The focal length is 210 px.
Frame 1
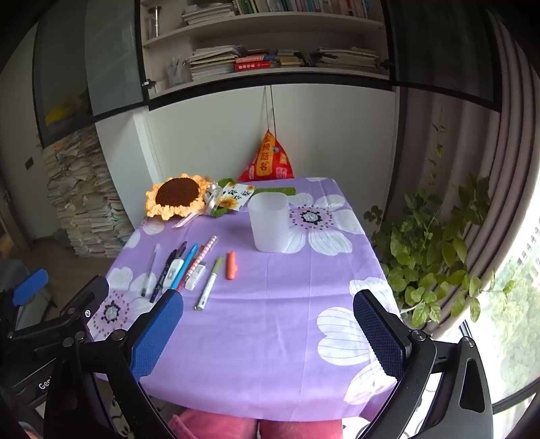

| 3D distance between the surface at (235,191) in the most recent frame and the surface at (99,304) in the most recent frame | 0.474 metres. |
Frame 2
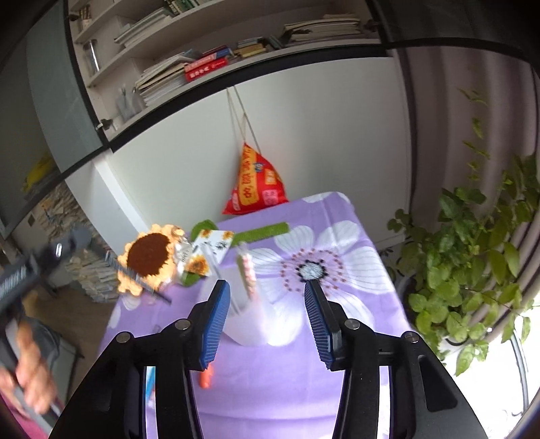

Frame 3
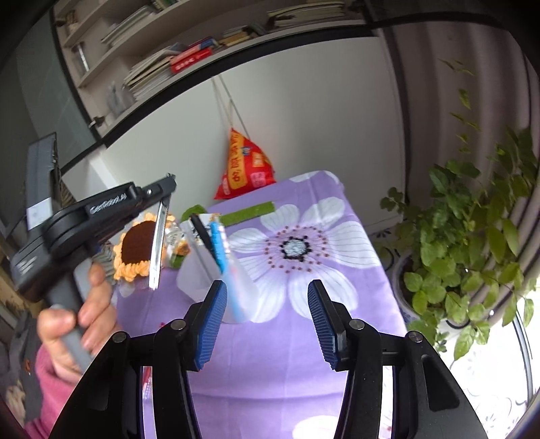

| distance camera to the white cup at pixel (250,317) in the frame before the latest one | 0.206 metres. |
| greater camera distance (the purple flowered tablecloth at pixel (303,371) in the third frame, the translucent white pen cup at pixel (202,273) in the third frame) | The translucent white pen cup. |
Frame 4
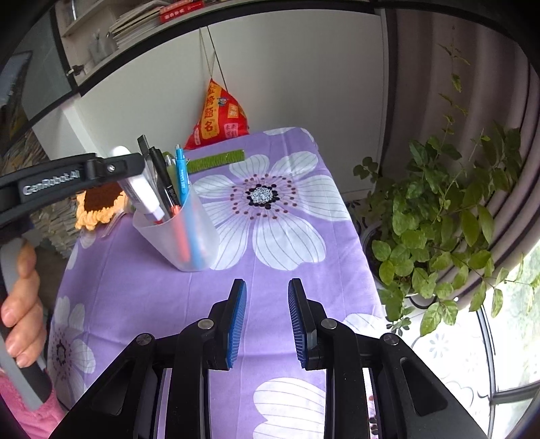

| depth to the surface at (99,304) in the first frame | 0.102 metres. |
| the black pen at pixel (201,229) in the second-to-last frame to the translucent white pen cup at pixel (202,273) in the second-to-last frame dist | 0.056 metres. |
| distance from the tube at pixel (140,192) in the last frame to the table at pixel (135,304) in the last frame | 0.170 metres. |
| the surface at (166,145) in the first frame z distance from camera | 0.747 metres. |
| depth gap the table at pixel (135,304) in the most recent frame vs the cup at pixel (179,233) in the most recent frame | 0.038 metres. |
